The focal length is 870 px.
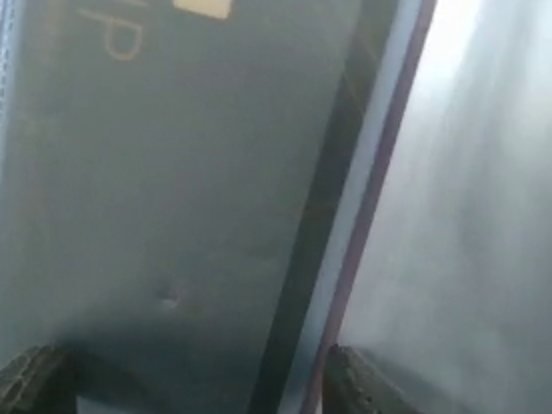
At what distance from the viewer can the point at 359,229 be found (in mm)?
143

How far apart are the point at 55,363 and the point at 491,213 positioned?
7.2cm

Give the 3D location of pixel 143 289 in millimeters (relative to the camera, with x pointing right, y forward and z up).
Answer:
(-23, 150, -14)

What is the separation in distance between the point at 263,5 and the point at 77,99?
34 millimetres

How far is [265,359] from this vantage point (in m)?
0.151

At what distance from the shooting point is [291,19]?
0.447 ft

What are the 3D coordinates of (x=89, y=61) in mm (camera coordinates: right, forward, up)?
(-31, 142, 24)

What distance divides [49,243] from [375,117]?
60mm

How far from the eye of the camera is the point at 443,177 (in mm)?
139

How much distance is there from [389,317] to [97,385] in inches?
2.16

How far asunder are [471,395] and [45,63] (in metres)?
0.090

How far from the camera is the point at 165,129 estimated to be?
0.143m

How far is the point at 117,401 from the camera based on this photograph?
0.157m

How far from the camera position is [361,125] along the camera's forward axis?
139 mm

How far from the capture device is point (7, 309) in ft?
0.508

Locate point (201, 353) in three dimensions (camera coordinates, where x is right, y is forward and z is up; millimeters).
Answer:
(-14, 152, -26)

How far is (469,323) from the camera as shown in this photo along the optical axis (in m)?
0.144

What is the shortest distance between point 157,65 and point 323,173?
0.105 feet
